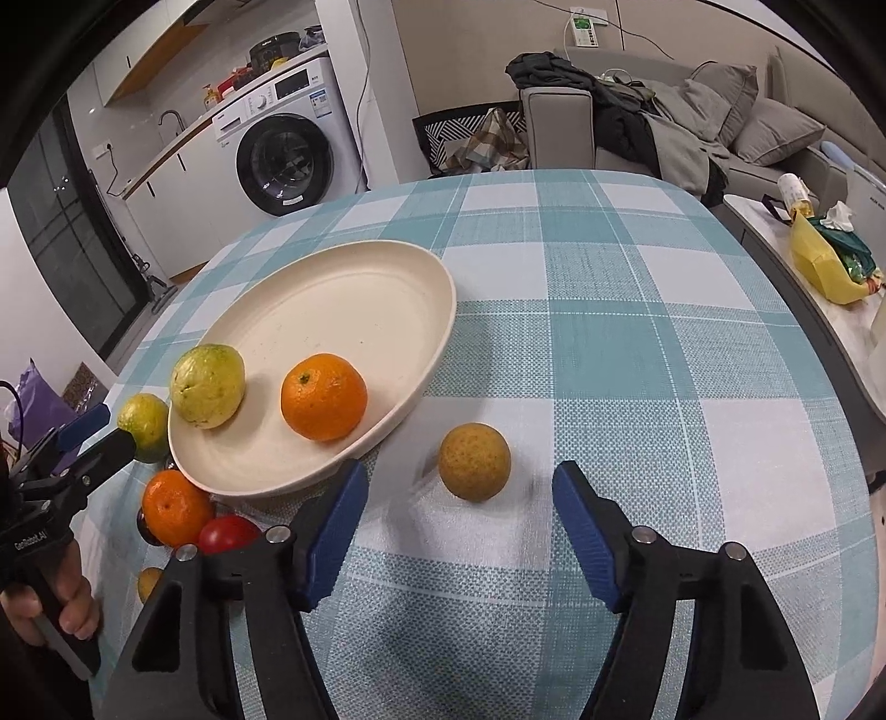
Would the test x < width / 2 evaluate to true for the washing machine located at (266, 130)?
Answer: yes
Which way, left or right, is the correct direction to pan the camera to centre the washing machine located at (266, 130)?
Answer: left
